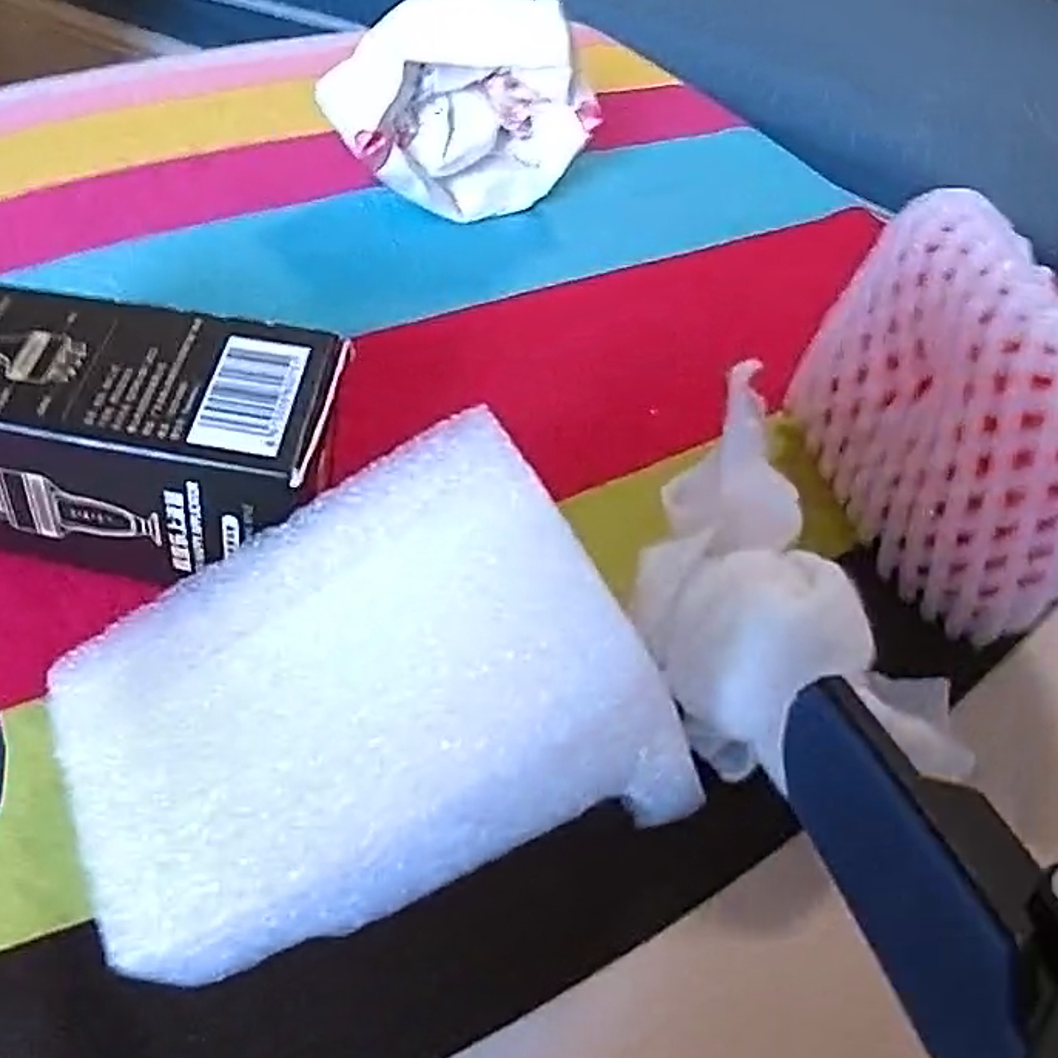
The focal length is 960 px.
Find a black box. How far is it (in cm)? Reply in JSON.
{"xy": [107, 432], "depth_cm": 15.6}
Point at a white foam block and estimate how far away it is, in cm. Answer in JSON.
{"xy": [369, 725], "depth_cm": 11.8}
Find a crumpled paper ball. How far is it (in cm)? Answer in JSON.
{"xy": [461, 124], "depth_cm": 27.2}
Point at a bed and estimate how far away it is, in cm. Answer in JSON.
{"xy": [708, 31], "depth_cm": 84.3}
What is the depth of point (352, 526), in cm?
13.3
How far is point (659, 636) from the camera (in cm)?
15.2
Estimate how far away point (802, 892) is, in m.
0.143
